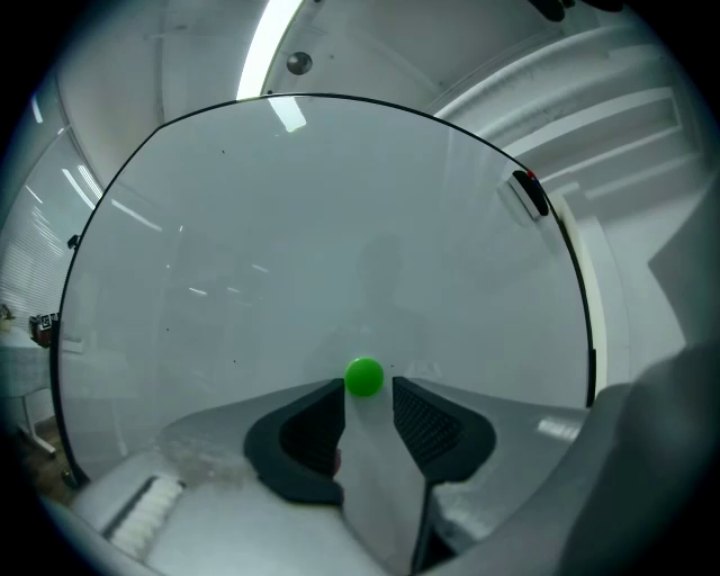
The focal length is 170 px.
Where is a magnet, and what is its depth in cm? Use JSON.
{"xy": [363, 378], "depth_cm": 12.3}
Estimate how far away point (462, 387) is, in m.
0.135
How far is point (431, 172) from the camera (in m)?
0.209
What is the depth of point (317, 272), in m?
0.141
